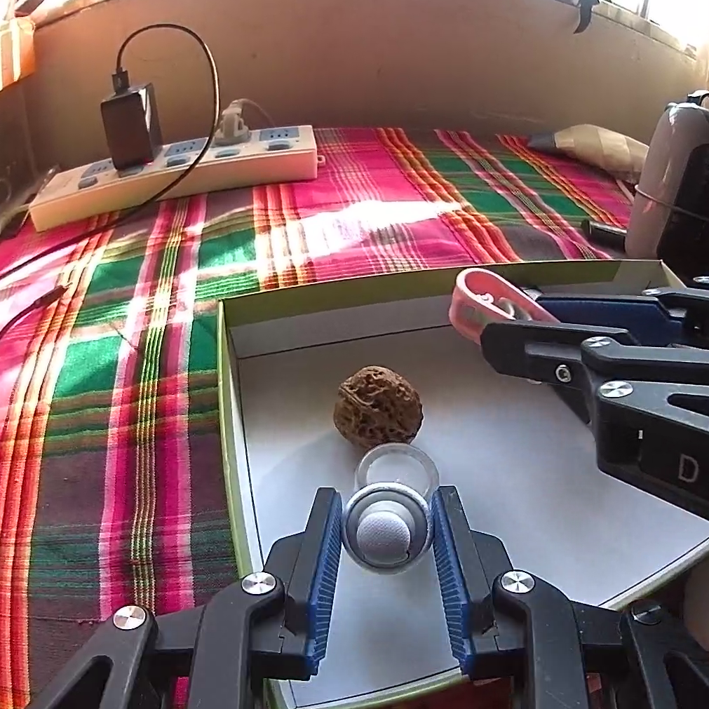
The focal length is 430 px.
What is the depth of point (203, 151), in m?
0.269
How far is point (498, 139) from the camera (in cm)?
41.8
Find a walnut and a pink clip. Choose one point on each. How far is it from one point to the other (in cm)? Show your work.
Walnut: pixel (378, 405), depth ≈ 14.5 cm
Pink clip: pixel (483, 298), depth ≈ 15.0 cm
Gap in the image plane ≈ 5.4 cm
Depth gap = 15.0 - 14.5 = 0.5 cm
Distance = √(gap in the image plane² + depth gap²) = √(5.4² + 0.5²) = 5.4 cm
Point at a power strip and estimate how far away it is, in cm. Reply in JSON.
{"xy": [273, 156], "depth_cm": 28.4}
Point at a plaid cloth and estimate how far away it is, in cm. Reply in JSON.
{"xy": [74, 494], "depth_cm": 13.9}
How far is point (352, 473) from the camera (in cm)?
15.4
